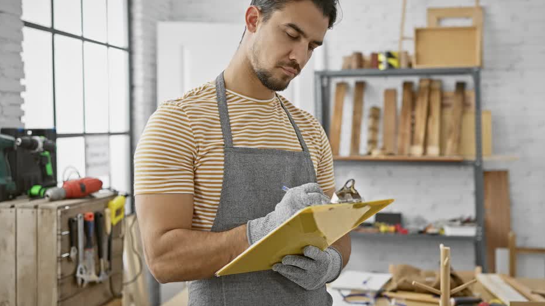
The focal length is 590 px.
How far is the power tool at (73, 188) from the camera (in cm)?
275.4
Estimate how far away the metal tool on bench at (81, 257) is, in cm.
264.3
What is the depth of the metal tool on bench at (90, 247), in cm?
272.5
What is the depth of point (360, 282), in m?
3.256
